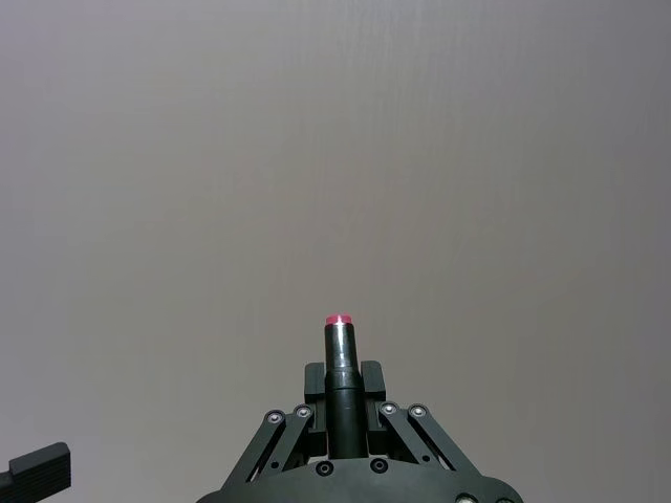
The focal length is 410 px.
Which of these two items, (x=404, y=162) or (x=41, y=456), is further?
(x=404, y=162)

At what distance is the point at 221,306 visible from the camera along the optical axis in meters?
0.322

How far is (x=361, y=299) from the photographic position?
11.70 inches

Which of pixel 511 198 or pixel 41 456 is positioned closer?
pixel 41 456

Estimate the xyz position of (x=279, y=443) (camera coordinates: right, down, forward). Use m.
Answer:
(-0.016, 0.058, 0.123)

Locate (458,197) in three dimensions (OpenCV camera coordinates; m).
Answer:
(0.084, -0.036, 0.275)

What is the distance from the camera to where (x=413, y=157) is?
10.98 inches

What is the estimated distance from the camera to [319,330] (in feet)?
1.005

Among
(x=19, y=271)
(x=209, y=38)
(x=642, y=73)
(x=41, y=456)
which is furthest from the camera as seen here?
(x=19, y=271)

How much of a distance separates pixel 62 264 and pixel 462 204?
12.96 inches

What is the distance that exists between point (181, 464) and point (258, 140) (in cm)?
27.2

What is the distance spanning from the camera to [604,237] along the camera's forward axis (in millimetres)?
257

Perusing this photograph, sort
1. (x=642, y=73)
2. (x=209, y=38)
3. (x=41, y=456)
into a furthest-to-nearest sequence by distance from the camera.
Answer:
(x=209, y=38) → (x=642, y=73) → (x=41, y=456)

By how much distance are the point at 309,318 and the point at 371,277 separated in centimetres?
5.6

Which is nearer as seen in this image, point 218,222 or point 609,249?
point 609,249

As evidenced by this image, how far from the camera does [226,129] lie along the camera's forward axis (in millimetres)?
306

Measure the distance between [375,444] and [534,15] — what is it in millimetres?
261

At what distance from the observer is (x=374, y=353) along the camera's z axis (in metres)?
0.299

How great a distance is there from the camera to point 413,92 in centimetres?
27.2

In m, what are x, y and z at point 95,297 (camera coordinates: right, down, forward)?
(-0.200, 0.038, 0.346)

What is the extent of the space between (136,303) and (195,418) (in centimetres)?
10.6

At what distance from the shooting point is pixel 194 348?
13.02 inches

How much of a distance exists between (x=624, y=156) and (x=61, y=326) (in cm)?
44.5
